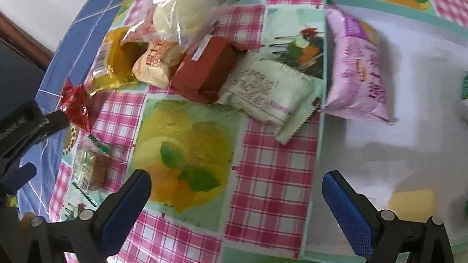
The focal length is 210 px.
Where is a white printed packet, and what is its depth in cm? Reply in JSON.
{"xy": [276, 94], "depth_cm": 16.0}
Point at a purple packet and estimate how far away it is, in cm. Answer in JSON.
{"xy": [357, 96], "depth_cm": 11.8}
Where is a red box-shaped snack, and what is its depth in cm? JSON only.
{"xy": [203, 70], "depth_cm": 18.0}
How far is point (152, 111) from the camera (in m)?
0.21
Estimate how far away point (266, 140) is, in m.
0.17
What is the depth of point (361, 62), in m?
0.12
